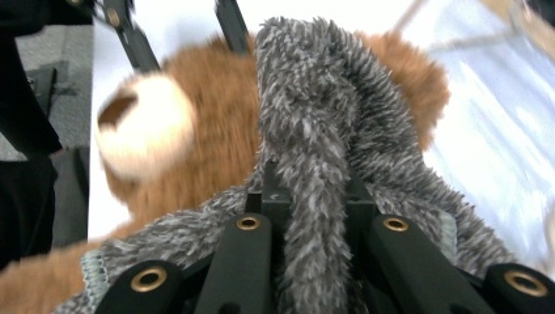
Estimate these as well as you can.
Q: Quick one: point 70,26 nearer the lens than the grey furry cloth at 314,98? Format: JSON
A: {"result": false}
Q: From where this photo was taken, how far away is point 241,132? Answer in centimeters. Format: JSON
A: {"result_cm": 14.7}
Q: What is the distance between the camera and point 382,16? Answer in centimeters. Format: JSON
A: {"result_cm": 37.2}
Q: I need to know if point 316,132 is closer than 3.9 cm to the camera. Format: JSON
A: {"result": false}
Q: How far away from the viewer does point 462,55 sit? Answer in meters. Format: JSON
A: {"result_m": 0.333}
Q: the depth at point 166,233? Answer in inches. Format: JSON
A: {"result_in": 3.4}
